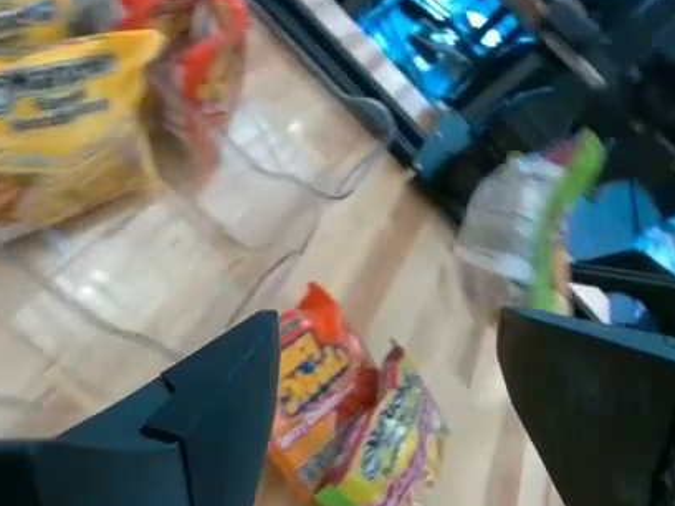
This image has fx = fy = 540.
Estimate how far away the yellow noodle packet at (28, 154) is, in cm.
32.2
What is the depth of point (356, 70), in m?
0.718
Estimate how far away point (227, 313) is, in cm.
42.3
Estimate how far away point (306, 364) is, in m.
0.392
